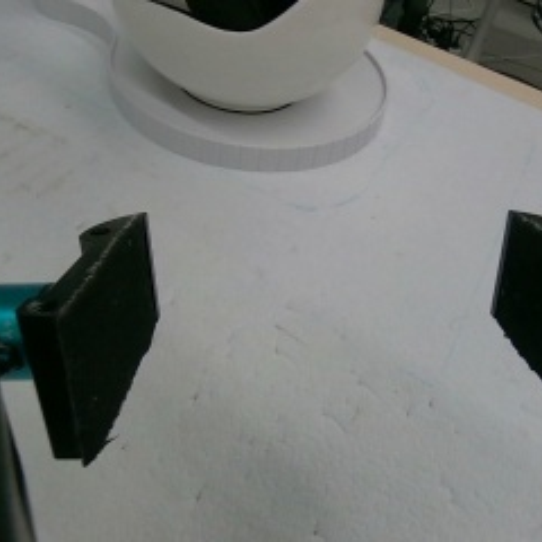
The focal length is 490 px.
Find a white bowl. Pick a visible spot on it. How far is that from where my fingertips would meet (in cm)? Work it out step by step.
Where the fingertips would meet: at (325, 299), depth ≈ 11.2 cm
White bowl: at (260, 68), depth ≈ 21.8 cm
Forward = object depth − fingertip depth = 21.8 − 11.2 = 10.6 cm
Right of the fingertips ≈ -2.0 cm
Down from the fingertips ≈ -9.6 cm
Distance = √(forward² + right² + down²) = √(10.6² + (-2.0)² + (-9.6)²) = 14.4 cm
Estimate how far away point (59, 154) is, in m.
0.24
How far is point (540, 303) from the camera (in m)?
0.10
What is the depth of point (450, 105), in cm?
32.8
